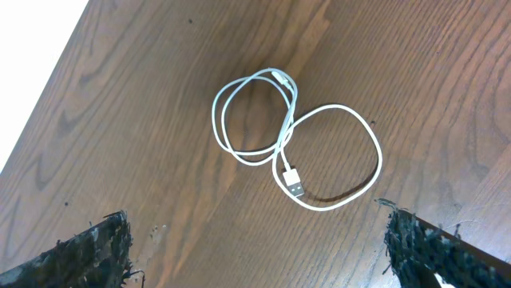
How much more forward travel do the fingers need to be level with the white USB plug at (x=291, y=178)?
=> 148mm.
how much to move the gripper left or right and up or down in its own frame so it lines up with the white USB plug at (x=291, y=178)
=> 37mm right; 68mm down.
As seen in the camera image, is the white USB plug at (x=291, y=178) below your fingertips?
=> No.
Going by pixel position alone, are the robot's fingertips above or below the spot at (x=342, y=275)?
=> Above.
